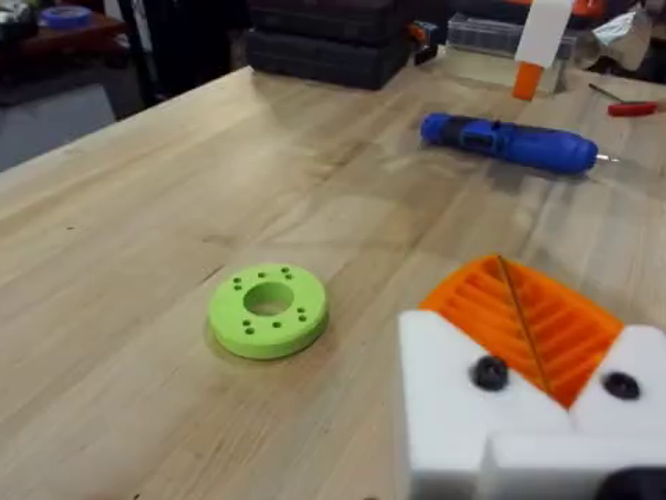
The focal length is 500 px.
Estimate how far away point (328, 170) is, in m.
0.582
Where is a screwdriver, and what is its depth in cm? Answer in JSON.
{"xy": [557, 152], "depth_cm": 57.1}
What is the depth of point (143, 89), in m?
2.634
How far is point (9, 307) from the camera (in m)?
0.395
